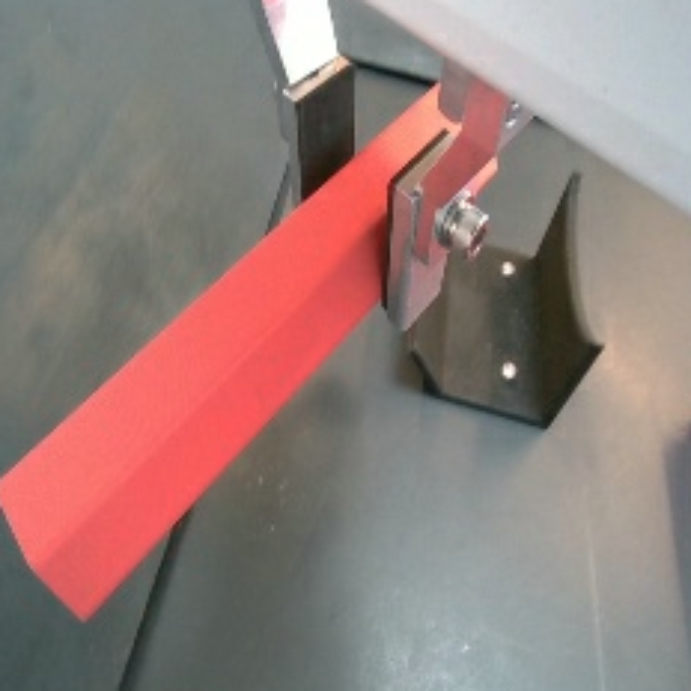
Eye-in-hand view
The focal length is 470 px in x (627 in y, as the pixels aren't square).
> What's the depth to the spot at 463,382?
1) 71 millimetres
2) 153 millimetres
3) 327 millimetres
3
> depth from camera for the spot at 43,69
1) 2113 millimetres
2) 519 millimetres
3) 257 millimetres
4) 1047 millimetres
3
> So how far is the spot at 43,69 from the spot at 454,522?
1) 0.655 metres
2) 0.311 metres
2
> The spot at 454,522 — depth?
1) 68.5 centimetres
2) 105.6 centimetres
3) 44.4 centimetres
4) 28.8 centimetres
4
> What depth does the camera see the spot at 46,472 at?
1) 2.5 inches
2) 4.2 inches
2
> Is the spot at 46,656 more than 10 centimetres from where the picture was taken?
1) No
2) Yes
2
